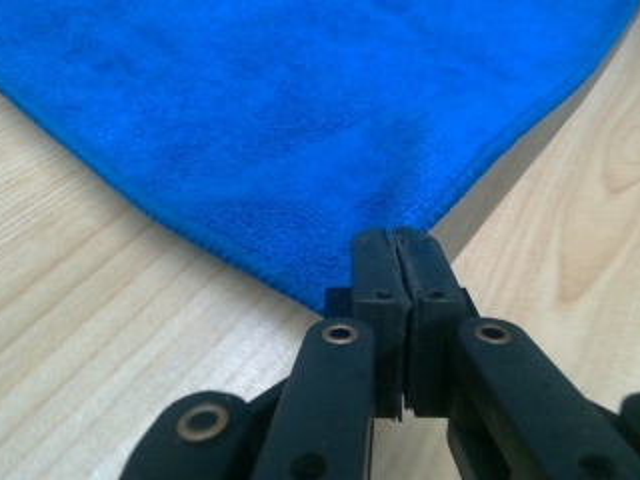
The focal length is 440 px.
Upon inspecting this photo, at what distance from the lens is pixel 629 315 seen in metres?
0.138

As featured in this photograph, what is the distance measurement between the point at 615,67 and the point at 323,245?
0.185 meters

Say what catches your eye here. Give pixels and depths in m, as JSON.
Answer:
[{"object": "cloth", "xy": [303, 111], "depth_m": 0.168}]

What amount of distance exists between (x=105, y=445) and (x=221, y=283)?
0.051 metres

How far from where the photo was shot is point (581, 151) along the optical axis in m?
0.174

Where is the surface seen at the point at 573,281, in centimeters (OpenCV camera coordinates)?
(8.7, 1.4, 14.3)

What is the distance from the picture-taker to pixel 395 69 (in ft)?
0.596

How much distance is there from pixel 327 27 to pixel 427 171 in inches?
3.71

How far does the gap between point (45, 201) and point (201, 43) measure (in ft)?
0.294

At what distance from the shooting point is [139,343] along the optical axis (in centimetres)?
12.6

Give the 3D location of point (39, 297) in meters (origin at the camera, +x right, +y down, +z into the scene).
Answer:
(-0.082, 0.017, 0.132)

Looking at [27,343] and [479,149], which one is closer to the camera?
[27,343]

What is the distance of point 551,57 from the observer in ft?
0.634

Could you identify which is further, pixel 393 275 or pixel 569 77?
pixel 569 77

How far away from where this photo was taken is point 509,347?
0.066 meters

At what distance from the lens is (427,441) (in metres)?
0.116

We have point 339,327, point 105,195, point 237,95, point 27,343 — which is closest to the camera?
point 339,327

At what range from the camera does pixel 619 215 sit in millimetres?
158
